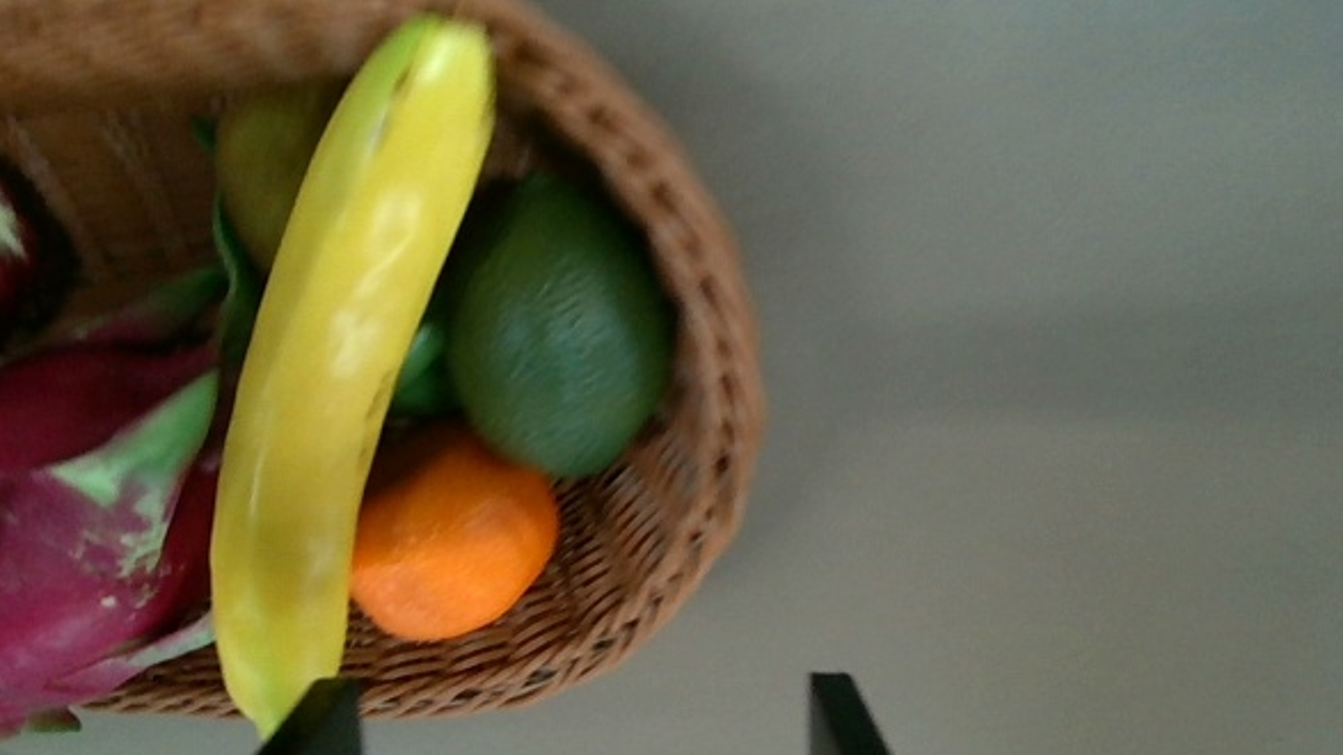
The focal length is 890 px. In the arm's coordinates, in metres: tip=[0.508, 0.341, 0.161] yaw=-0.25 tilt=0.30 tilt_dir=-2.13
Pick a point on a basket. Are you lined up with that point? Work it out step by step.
Basket: pixel (671, 472)
Going straight down, the gripper lands at: (634, 454)
Offset right in the picture ≈ 0.010 m
Offset up in the picture ≈ -0.016 m
Picture right, in the arm's axes = (cos(yaw), sin(yaw)) = (cos(-0.25), sin(-0.25)) = (0.969, -0.247)
Picture up, in the arm's axes = (-sin(yaw), cos(yaw)) = (0.247, 0.969)
Move = offset right × picture right + offset up × picture up = 0.010 × (0.969, -0.247) + (-0.016) × (0.247, 0.969) = (0.006, -0.018) m
New position = tip + move = (0.508, 0.341) + (0.006, -0.018) = (0.514, 0.323) m
Distance to move = √(0.006² + (-0.018)²) = 0.019 m
Lined up (within 0.02 m)? 0.019 < 0.02, so yes
